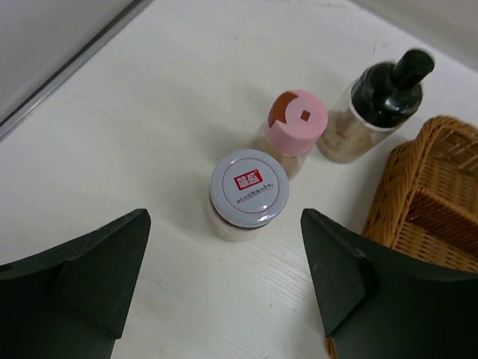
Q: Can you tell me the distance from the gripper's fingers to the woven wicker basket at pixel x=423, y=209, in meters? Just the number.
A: 0.252
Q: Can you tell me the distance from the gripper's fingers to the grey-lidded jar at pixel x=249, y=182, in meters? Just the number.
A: 0.079
